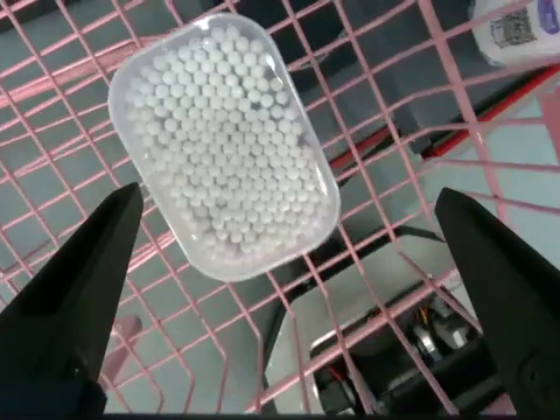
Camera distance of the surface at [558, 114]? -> 118 mm
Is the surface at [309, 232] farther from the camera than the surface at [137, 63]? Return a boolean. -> True
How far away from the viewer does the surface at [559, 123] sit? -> 119 mm
